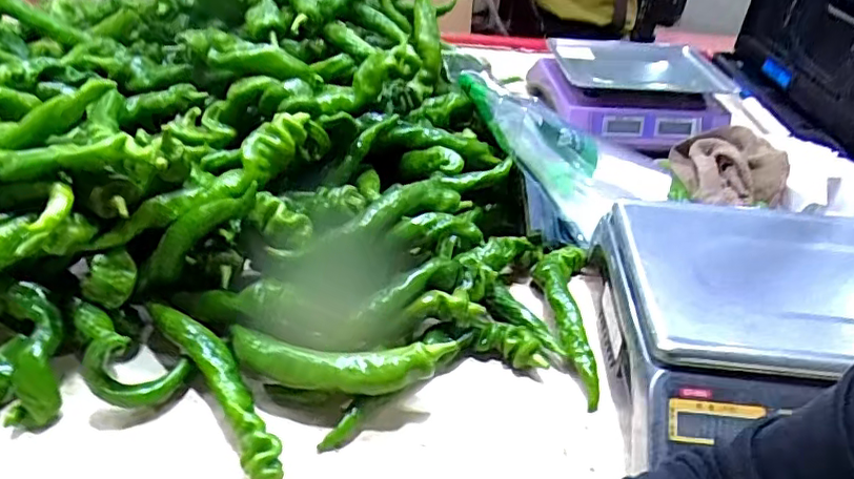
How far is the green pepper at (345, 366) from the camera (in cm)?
53.0
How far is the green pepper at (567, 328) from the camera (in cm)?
64.4
